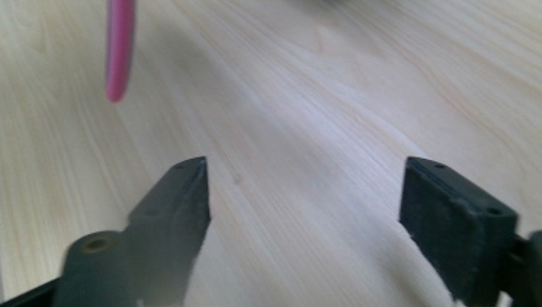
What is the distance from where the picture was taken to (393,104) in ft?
0.547

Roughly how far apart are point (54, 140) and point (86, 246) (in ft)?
0.702

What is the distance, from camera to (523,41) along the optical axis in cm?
16.0

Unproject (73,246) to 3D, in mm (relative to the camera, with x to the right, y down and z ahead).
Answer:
(-40, 19, 63)

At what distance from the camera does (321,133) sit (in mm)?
172

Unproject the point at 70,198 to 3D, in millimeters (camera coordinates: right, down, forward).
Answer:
(-130, 29, 205)

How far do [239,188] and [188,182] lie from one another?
87 mm

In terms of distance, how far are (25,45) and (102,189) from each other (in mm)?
218

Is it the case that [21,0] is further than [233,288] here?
Yes

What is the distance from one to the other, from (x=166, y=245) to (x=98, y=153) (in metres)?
0.178

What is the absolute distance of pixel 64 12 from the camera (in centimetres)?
32.0

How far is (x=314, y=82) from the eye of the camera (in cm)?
18.8

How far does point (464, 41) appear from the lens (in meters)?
0.170

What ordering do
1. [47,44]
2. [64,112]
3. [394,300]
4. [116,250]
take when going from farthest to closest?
[47,44]
[64,112]
[394,300]
[116,250]

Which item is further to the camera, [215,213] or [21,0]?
[21,0]

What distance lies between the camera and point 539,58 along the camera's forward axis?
0.153 metres

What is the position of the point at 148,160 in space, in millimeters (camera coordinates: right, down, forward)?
(-76, 5, 199)

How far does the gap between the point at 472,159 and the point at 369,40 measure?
92mm

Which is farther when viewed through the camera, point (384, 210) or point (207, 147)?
point (207, 147)

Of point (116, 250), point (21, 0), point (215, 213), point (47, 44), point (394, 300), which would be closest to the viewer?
point (116, 250)

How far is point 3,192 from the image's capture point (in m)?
0.227

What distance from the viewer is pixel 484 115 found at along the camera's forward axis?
0.490 feet

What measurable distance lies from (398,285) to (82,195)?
0.191m
